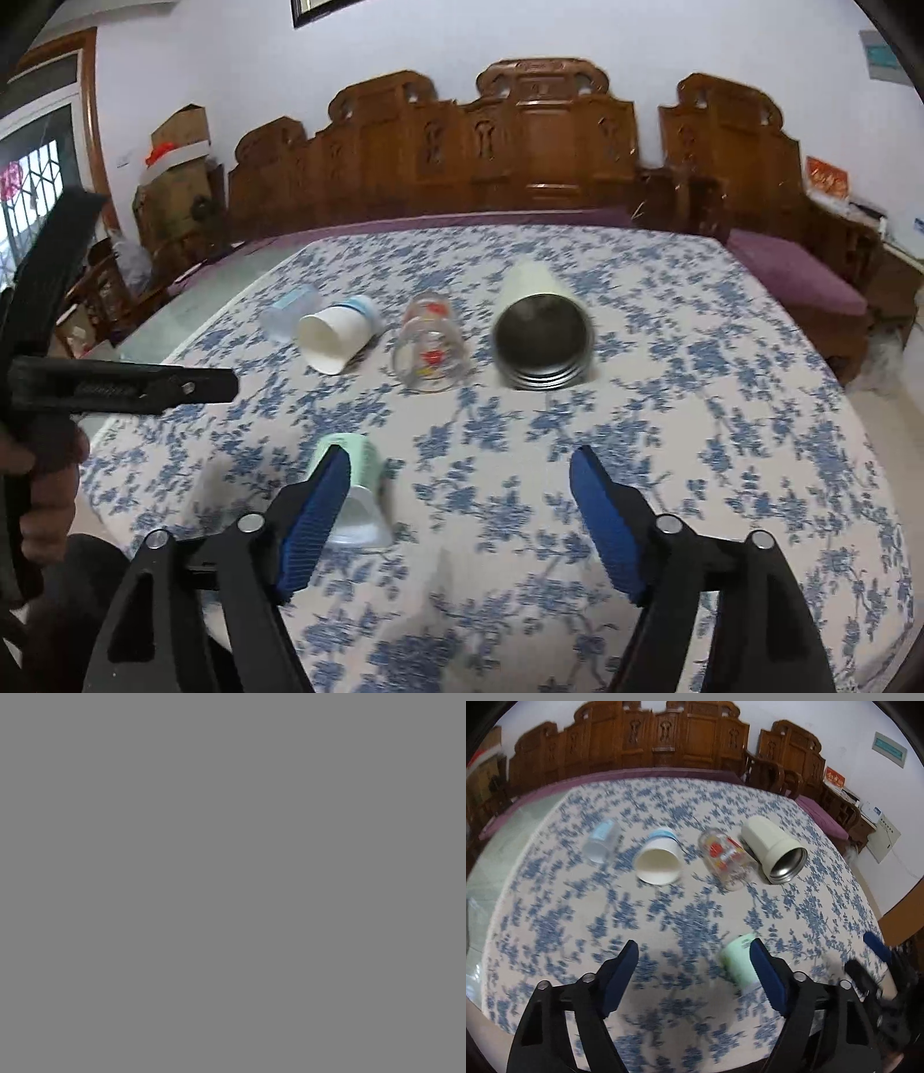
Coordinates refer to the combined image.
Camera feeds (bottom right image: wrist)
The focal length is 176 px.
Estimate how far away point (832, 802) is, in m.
0.993
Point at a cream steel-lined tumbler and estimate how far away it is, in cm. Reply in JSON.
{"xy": [775, 850], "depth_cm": 26.2}
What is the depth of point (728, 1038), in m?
0.161
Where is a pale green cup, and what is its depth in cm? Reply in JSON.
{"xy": [738, 961], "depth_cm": 17.7}
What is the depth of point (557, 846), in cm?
29.9
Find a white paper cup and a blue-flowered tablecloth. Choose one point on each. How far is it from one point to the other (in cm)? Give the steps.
White paper cup: pixel (659, 861), depth ~ 24.7 cm
Blue-flowered tablecloth: pixel (666, 930), depth ~ 23.4 cm
Gap in the image plane ~ 9.7 cm
Depth gap = 24.7 - 23.4 = 1.3 cm
Total distance = sqrt(gap in the image plane**2 + depth gap**2) = sqrt(9.7**2 + 1.3**2) = 9.8 cm
